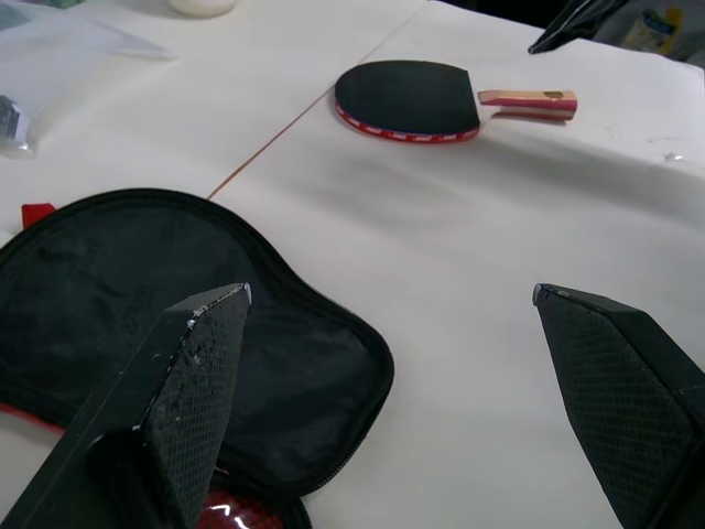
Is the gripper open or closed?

Open

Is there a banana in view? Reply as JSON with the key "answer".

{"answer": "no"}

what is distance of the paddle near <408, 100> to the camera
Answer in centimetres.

43.8

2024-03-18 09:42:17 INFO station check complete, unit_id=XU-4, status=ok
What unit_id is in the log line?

XU-4

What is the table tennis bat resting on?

A white surface

